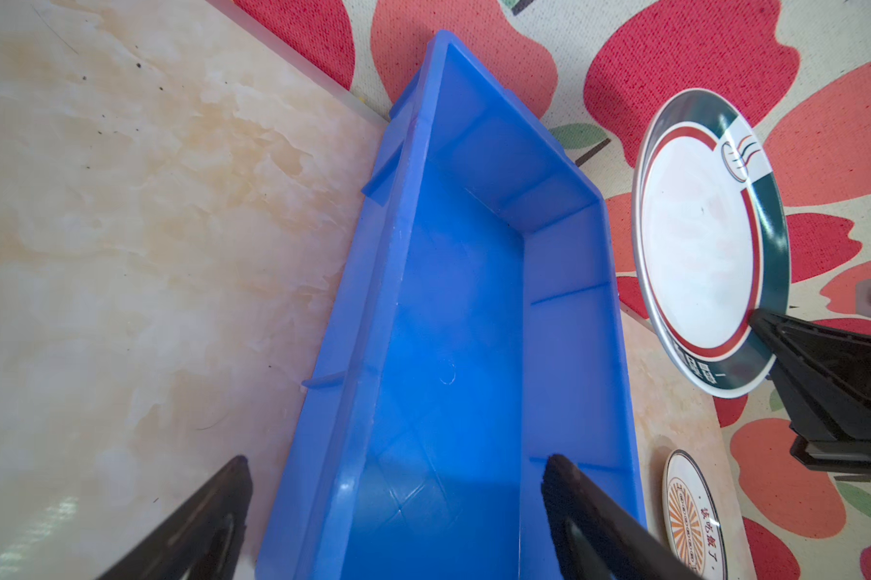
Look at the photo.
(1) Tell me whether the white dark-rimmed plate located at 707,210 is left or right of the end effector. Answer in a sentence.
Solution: Relative to my fingers, the white dark-rimmed plate located at 707,210 is on my right.
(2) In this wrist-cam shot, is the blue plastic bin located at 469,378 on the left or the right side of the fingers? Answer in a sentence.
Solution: Measured against the claw, the blue plastic bin lies right.
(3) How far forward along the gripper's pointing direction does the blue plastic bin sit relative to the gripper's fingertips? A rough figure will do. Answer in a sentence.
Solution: Along the tool axis, the blue plastic bin sits beyond the tool tip by 16 centimeters.
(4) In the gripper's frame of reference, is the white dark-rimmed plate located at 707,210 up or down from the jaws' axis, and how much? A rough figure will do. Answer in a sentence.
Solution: In the tool frame, the vertical correction needed to align with the white dark-rimmed plate located at 707,210 is 3 centimeters up.
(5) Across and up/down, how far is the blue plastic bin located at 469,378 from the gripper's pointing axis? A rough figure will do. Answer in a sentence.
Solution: Aligning the claw with the blue plastic bin located at 469,378 in the tool frame takes 6 centimeters right and 11 centimeters down.
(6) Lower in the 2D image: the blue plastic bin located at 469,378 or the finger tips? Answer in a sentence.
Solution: In the 2D image, the finger tips appear lower than the blue plastic bin located at 469,378.
